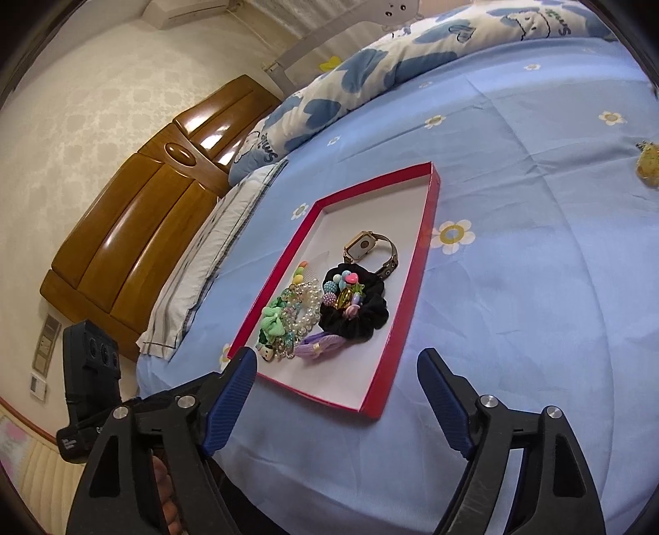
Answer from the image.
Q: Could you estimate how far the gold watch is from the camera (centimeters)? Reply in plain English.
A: From the viewpoint of this photo, the gold watch is 27.7 cm away.
